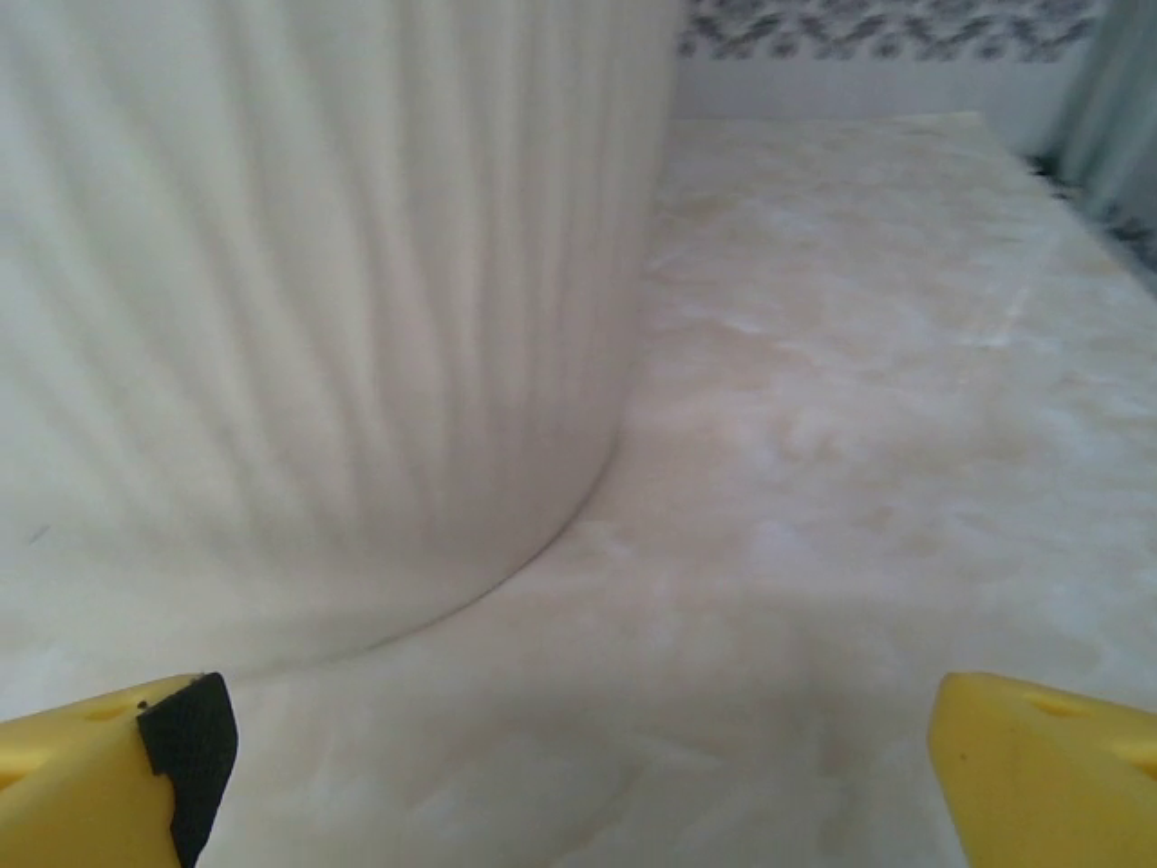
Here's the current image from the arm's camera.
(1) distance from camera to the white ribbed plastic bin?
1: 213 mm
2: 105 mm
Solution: 2: 105 mm
